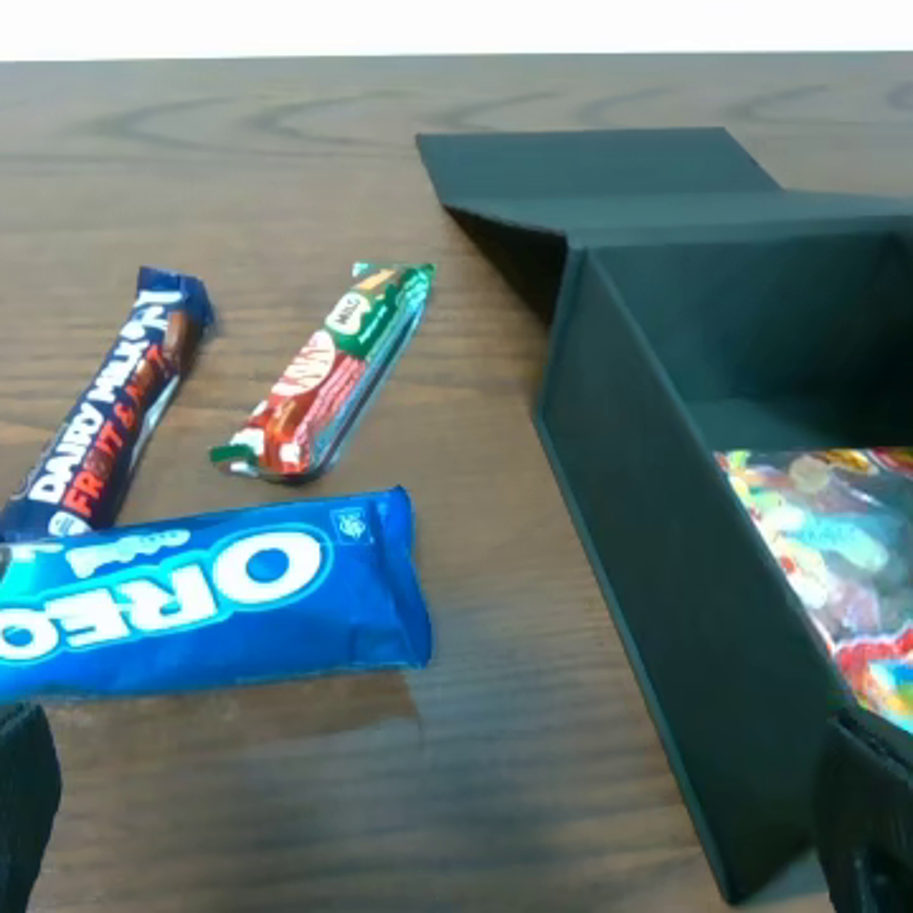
To get to the spot where the blue Oreo pack seen at <67, 609> is, the red-green bar seen at <333, 374> should go, by the camera's axes, 2.3 inches to the left, 2.7 inches down and 3.6 inches back.
Decreasing the gripper's distance from the purple chocolate bar seen at <107, 417> requires a lateral move to the left.
Sliding the blue Oreo pack over to the purple chocolate bar seen at <107, 417> would move it in the image in this vertical direction: up.
